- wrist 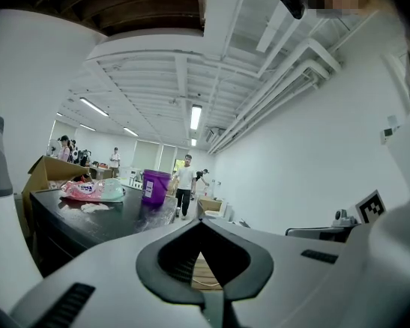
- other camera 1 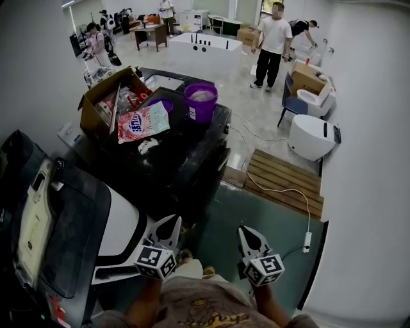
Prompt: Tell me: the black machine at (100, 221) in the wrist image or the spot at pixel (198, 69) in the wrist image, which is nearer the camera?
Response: the black machine at (100, 221) in the wrist image

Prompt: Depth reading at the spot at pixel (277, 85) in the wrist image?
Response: 114 cm

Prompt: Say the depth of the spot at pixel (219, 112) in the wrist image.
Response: 268 cm

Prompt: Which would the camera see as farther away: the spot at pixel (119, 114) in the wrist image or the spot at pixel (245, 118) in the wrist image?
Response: the spot at pixel (119, 114) in the wrist image

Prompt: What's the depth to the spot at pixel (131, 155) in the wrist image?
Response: 409 cm

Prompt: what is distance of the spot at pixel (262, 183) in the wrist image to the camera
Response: 182 cm

